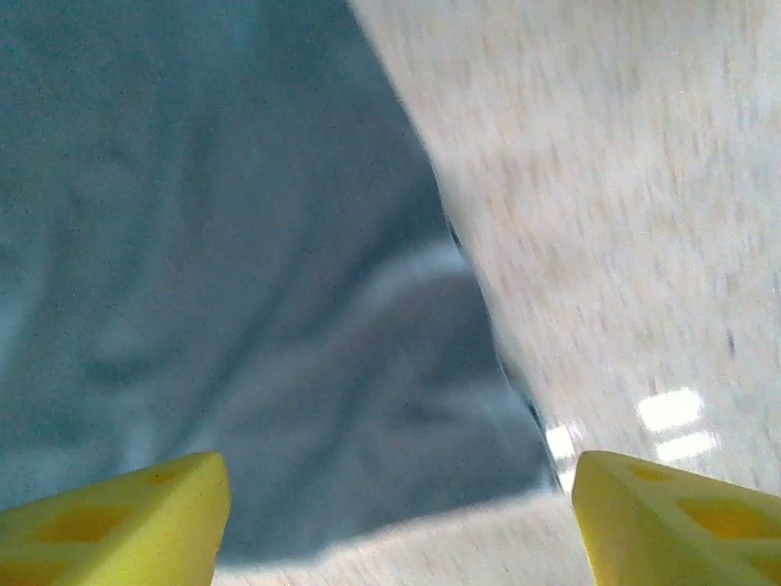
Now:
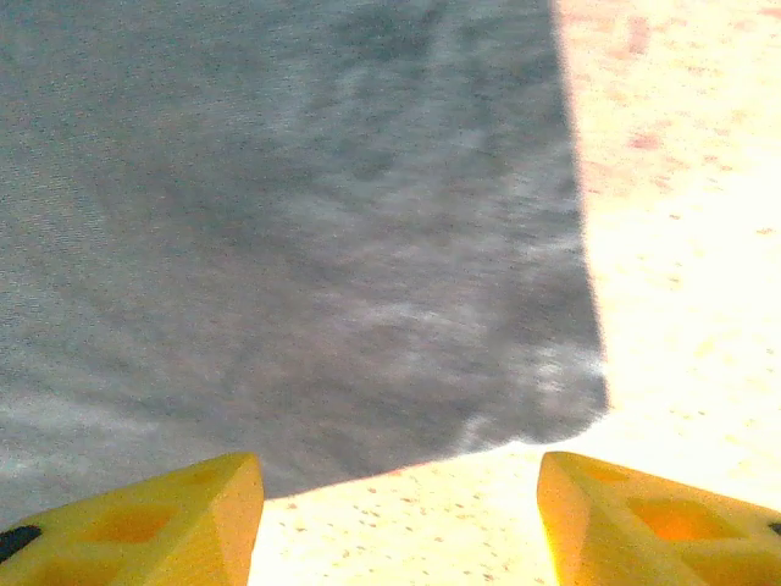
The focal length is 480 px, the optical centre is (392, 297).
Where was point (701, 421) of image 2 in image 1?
out of view
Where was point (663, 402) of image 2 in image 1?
out of view
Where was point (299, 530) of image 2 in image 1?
out of view
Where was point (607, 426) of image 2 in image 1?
out of view
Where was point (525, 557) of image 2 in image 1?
out of view
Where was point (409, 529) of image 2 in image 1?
out of view
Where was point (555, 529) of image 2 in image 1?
on the gripper
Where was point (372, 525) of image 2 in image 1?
out of view
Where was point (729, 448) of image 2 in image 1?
out of view
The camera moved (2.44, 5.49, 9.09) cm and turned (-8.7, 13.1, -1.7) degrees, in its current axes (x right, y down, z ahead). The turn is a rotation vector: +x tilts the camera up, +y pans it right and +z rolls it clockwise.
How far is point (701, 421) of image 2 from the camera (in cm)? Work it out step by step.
In image 1: out of view, so can't triangulate
Depth: about 15.6 cm
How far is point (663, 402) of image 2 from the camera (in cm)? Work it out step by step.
In image 1: out of view, so can't triangulate
Depth: about 15.4 cm
